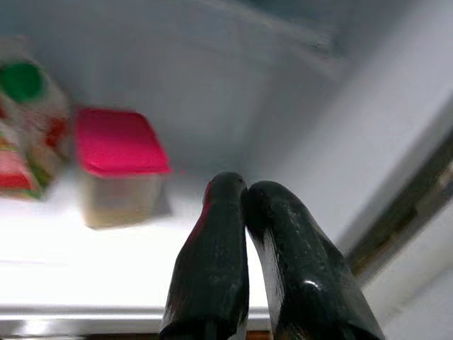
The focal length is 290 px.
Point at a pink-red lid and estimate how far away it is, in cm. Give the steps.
Position in the image: (117, 142)
Opposite edges: (76, 142), (158, 142)
Size in pixels = 158 - 76 = 82 px
Physical size ≈ 7.0 cm
Distance from the camera = focal length * physical size / size in pixels = 290 * 7.0 / 82 = 24.8 cm
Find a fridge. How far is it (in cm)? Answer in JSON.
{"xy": [333, 110], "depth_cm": 24.7}
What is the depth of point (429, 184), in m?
0.174
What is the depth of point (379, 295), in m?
0.187
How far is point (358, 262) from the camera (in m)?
0.208
